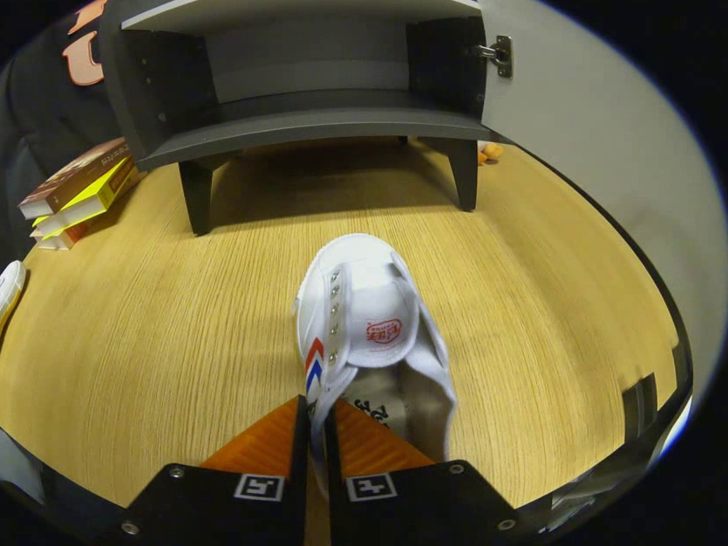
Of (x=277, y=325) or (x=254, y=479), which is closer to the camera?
(x=254, y=479)

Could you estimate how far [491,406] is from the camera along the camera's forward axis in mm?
174

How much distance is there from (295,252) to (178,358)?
16.1 cm

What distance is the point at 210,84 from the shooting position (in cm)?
35.2

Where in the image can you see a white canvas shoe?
(367,327)

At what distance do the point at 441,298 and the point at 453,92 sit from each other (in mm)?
333

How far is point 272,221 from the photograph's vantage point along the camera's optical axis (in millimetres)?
318

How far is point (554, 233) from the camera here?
33.6 centimetres

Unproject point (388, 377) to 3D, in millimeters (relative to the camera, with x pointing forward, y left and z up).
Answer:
(175, -18, -77)

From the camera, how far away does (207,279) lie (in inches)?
9.79

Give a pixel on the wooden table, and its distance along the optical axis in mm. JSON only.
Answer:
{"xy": [145, 335], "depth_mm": 196}

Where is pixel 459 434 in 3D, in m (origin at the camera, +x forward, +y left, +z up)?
(0.159, -0.072, -0.125)

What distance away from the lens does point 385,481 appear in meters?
0.06

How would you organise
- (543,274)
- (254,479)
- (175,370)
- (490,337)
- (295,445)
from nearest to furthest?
(254,479), (295,445), (175,370), (490,337), (543,274)

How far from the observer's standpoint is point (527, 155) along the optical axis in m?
0.57

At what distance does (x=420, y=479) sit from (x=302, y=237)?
0.897 ft

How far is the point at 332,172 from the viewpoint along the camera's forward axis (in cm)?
41.3

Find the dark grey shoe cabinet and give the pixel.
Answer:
[302,91]

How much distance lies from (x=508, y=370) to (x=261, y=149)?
57.7 centimetres

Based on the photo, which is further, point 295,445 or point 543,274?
point 543,274
